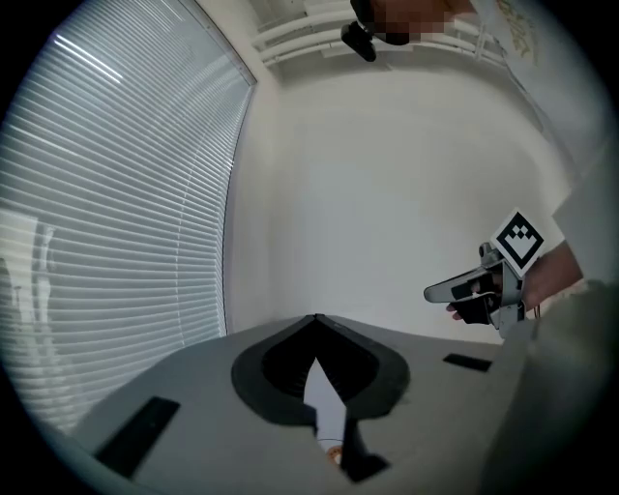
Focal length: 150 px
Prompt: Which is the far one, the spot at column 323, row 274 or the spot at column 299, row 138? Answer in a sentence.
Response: Given the spot at column 323, row 274 and the spot at column 299, row 138, the farther one from the lens is the spot at column 299, row 138.

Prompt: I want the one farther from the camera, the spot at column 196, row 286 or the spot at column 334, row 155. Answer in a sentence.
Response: In terms of distance to the camera, between the spot at column 196, row 286 and the spot at column 334, row 155 the larger belongs to the spot at column 334, row 155.

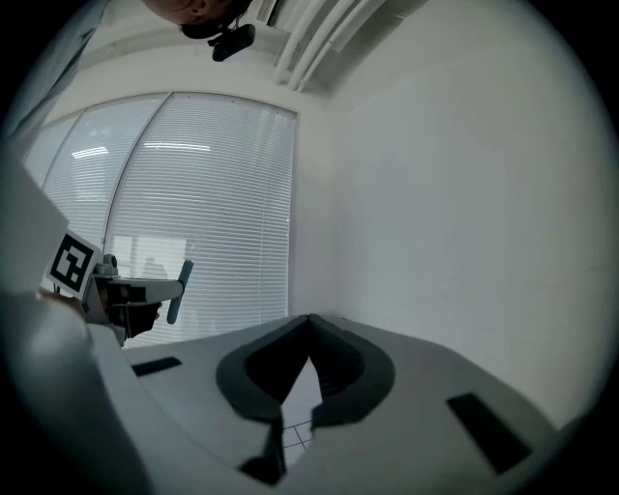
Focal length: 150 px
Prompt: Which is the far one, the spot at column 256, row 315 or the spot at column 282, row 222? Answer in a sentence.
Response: Given the spot at column 256, row 315 and the spot at column 282, row 222, the farther one from the lens is the spot at column 282, row 222.

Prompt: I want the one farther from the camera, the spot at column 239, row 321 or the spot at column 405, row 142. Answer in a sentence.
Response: In terms of distance to the camera, between the spot at column 239, row 321 and the spot at column 405, row 142 the larger belongs to the spot at column 239, row 321.

